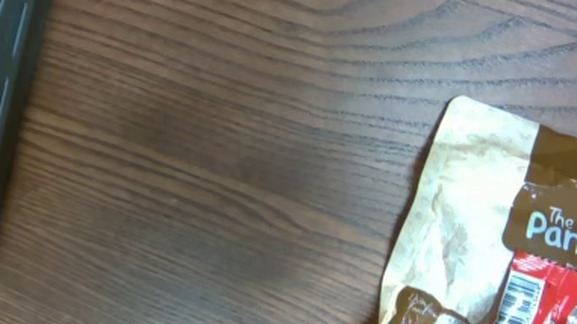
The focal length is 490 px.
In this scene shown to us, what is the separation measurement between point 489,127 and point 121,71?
194 mm

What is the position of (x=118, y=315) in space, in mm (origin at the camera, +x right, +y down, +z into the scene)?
(-103, 93, 282)

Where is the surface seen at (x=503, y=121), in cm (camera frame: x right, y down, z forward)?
(10.5, -1.9, 26.3)

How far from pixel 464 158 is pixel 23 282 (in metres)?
0.26

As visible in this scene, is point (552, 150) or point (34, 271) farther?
point (34, 271)

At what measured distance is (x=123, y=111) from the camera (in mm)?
269

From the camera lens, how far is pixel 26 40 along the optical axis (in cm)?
24.4

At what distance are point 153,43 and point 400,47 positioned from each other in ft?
0.42

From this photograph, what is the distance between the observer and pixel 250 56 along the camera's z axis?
0.26m

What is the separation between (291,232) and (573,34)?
0.548 ft

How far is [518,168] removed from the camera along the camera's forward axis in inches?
10.01

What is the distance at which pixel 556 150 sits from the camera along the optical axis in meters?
0.26

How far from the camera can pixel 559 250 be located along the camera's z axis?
0.804ft

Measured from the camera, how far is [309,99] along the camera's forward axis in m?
0.27

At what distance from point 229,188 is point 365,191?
0.07m

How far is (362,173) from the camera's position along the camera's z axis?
0.27 m

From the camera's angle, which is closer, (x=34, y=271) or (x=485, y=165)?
(x=485, y=165)

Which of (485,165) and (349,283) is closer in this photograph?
(485,165)

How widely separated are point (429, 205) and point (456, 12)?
0.314 feet

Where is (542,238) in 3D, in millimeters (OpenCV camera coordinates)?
(117, 36, 246)

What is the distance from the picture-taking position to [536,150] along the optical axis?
0.26m
